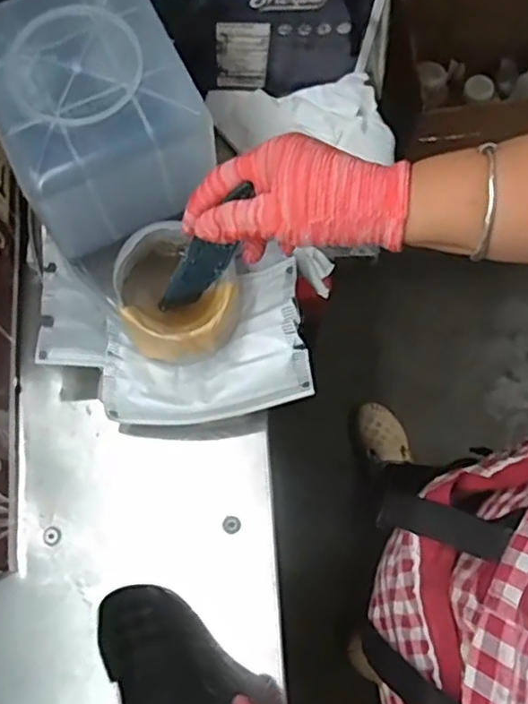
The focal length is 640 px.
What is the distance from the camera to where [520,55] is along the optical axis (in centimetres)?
128.8

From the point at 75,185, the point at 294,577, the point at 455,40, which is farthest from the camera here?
the point at 455,40

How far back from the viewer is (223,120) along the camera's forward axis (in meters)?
0.611

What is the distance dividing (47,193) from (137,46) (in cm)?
11.5

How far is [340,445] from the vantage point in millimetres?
1271

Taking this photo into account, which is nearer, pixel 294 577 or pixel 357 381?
pixel 294 577

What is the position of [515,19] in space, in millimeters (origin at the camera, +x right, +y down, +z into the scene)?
(470, -625, 1214)

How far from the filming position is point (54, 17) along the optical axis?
0.420 m

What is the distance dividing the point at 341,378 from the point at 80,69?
3.255ft

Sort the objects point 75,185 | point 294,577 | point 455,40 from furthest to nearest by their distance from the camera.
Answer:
point 455,40 > point 294,577 > point 75,185

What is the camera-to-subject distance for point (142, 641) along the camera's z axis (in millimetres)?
439

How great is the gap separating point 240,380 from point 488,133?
30.37 inches

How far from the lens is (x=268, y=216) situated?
1.239 ft

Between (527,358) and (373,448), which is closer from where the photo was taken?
(373,448)

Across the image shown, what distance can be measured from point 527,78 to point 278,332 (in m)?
0.979

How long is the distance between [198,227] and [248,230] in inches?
1.25

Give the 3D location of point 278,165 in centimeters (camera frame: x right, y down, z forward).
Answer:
(0.8, -10.8, 36.8)

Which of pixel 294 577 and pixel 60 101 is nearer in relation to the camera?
pixel 60 101

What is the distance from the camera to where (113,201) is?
17.42 inches

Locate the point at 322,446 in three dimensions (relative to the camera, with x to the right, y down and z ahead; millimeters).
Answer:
(115, 187, 1264)

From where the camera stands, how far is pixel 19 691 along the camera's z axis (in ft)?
1.598

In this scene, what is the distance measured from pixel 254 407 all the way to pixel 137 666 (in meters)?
0.202

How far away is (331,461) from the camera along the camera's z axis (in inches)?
49.08
